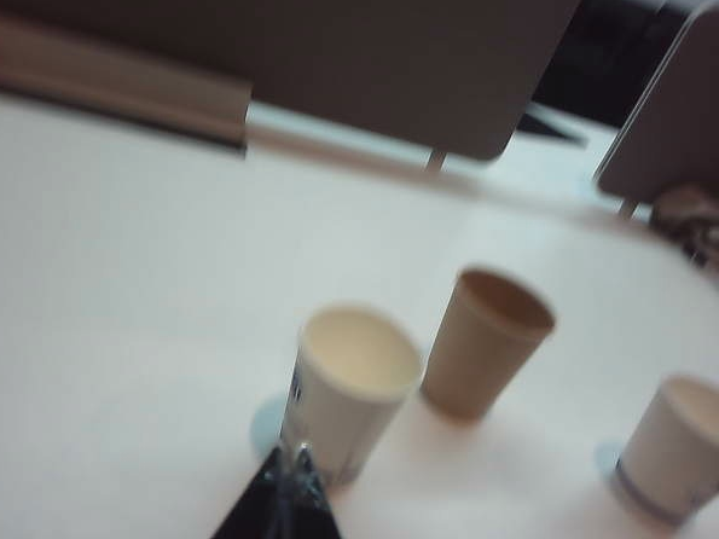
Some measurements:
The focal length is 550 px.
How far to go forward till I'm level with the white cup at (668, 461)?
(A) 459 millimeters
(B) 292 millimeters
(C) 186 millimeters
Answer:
C
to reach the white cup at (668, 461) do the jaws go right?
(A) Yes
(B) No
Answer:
A
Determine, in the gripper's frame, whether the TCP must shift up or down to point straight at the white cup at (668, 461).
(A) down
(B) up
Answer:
A
